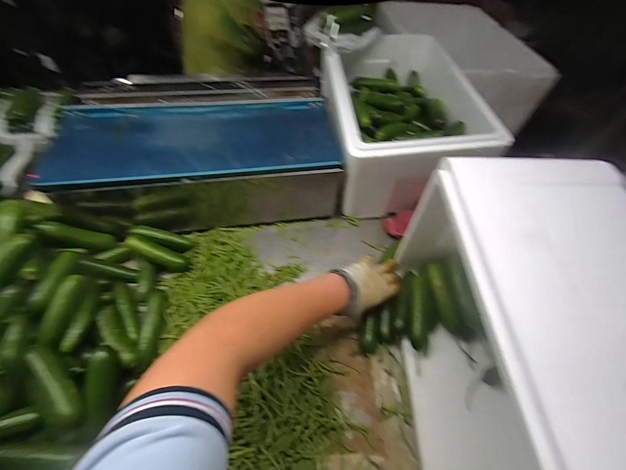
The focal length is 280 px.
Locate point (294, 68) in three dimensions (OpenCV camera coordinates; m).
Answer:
(-0.072, -0.651, 1.105)

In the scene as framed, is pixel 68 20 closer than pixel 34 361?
No

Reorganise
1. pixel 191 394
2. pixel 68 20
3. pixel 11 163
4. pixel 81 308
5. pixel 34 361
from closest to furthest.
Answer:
pixel 191 394 → pixel 34 361 → pixel 81 308 → pixel 11 163 → pixel 68 20

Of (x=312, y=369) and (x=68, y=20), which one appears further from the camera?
(x=68, y=20)

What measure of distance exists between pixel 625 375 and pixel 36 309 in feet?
2.413

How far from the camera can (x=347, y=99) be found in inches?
22.13

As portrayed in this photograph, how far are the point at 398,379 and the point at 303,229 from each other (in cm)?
33.4

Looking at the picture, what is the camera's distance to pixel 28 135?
0.653m

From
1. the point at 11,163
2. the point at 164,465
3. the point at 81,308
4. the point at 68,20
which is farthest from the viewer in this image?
the point at 68,20

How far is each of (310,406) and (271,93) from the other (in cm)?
59.3

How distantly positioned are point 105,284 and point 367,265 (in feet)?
1.514

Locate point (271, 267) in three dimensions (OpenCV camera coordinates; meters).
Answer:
(-0.082, 0.064, 0.564)

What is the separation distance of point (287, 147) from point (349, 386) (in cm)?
41.9

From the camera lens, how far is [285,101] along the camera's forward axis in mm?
593

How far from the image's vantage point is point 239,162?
0.487 m

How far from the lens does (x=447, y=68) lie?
63.1 centimetres

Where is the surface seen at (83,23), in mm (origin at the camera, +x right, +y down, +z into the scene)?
(-889, -820, 1092)

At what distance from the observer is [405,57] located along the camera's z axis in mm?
736

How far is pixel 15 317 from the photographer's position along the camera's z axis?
15.31 inches

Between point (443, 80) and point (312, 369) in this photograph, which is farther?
point (443, 80)

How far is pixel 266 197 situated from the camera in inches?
26.41

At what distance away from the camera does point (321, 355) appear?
470 mm

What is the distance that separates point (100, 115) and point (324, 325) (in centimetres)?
55.7
